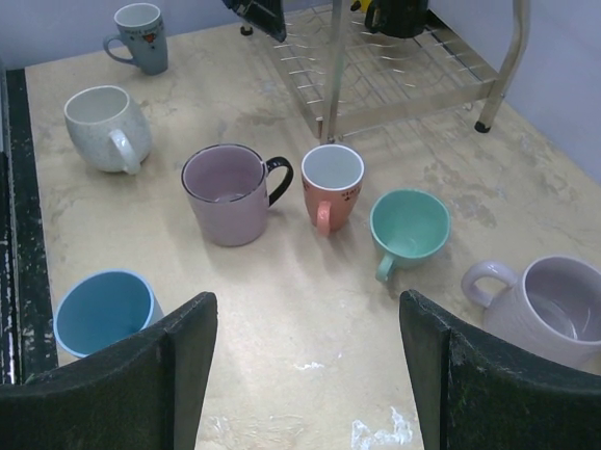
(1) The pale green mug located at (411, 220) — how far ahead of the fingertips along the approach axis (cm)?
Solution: 24.9cm more.
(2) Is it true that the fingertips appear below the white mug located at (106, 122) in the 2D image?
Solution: Yes.
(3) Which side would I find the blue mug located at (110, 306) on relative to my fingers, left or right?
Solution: From what I can see, left.
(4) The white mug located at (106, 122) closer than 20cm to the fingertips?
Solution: no
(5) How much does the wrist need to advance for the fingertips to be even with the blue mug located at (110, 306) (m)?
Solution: The blue mug located at (110, 306) is 0.114m ahead.
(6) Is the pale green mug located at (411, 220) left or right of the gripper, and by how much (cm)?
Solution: 11.9cm to the right, roughly.
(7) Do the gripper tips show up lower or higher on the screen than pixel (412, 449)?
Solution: In the image, the gripper tips appear higher than pixel (412, 449).
